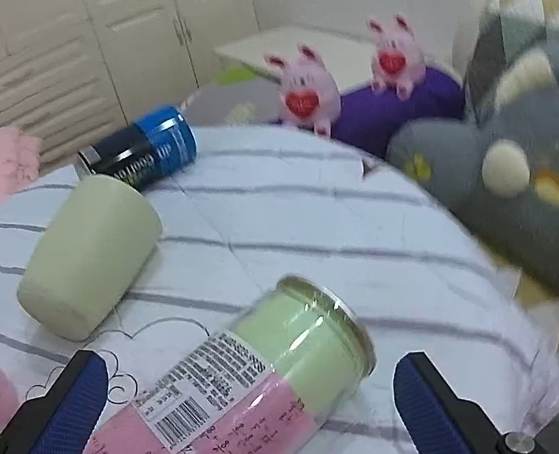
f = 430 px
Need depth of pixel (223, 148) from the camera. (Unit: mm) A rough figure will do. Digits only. 431
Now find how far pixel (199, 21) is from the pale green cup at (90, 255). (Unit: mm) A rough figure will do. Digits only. 1855
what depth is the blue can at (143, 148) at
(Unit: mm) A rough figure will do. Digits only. 372
